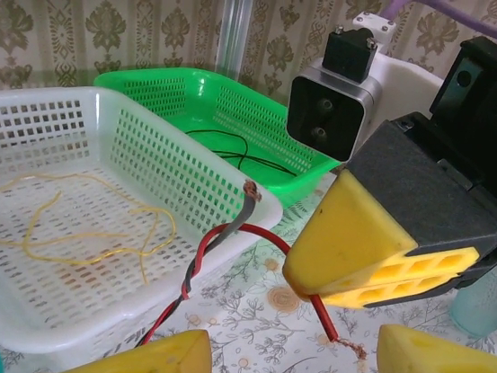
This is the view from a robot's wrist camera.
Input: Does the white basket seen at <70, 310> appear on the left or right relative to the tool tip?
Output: left
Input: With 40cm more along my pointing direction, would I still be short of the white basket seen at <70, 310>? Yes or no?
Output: no
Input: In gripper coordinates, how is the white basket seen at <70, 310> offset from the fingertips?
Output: left by 20.8cm / down by 15.1cm / forward by 18.6cm
